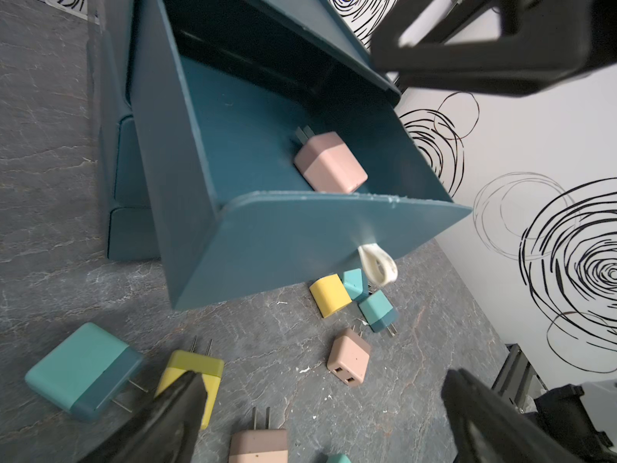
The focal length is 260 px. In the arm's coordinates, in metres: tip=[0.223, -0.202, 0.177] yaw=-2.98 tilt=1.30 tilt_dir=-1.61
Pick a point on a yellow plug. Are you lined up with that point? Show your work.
Yellow plug: pixel (196, 363)
Where the gripper would land if lowered vertically: (192, 442)
Offset right in the image ≈ -0.019 m
Offset up in the image ≈ 0.044 m
Image right, in the arm's axes = (cos(yaw), sin(yaw)) = (cos(-2.98), sin(-2.98)) = (-0.987, -0.161)
Image up, in the arm's axes = (-sin(yaw), cos(yaw)) = (0.161, -0.987)
Move = offset right × image right + offset up × image up = -0.019 × (-0.987, -0.161) + 0.044 × (0.161, -0.987) = (0.026, -0.040) m
Target = tip + move = (0.223, -0.202) + (0.026, -0.040) = (0.249, -0.242) m
Distance to move = √(0.026² + (-0.040)²) = 0.048 m
Lined up (within 0.02 m)? 0.048 ≥ 0.02, so no
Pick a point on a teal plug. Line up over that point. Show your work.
Teal plug: pixel (80, 372)
Where the gripper would land if lowered vertically: (192, 442)
Offset right in the image ≈ -0.085 m
Offset up in the image ≈ 0.025 m
Image right, in the arm's axes = (cos(yaw), sin(yaw)) = (cos(-2.98), sin(-2.98)) = (-0.987, -0.161)
Image up, in the arm's axes = (-sin(yaw), cos(yaw)) = (0.161, -0.987)
Move = offset right × image right + offset up × image up = -0.085 × (-0.987, -0.161) + 0.025 × (0.161, -0.987) = (0.088, -0.011) m
Target = tip + move = (0.223, -0.202) + (0.088, -0.011) = (0.311, -0.213) m
Distance to move = √(0.088² + (-0.011)²) = 0.089 m
Lined up before the move (within 0.02 m)? 0.089 ≥ 0.02, so no
